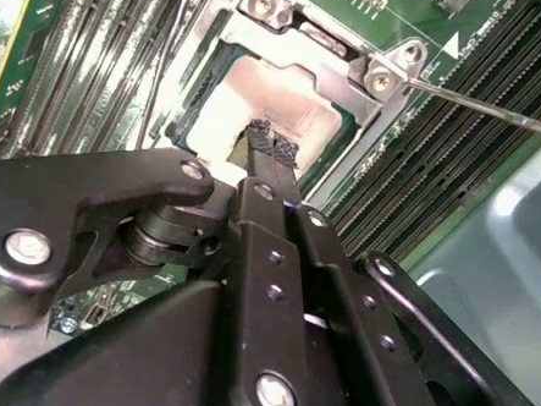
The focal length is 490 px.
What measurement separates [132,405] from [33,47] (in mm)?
122

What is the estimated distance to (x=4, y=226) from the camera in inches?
2.66

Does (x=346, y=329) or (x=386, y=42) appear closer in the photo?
(x=346, y=329)

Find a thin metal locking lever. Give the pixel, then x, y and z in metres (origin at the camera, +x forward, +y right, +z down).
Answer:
(507, 115), at (0.122, 0.057, -0.021)

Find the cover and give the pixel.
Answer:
(321,43)

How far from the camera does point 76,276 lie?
0.091 m

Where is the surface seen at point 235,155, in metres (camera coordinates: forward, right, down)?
(0.162, -0.012, -0.016)

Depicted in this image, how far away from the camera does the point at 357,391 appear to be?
0.080 meters

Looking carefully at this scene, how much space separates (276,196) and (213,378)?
6.3cm

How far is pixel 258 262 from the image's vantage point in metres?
0.089

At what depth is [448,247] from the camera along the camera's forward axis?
0.663 ft

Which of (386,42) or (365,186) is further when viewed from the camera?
(365,186)

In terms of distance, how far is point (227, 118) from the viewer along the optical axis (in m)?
0.164

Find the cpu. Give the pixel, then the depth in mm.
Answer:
(248, 100), 161 mm

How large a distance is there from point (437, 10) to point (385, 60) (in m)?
0.022

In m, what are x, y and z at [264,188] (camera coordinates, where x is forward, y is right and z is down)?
(0.125, -0.002, -0.004)

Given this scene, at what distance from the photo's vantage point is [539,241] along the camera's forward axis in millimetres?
173

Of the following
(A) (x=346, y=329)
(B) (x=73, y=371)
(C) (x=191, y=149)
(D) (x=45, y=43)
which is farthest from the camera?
(C) (x=191, y=149)

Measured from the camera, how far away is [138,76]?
15.9 cm

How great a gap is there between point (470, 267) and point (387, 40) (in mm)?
90
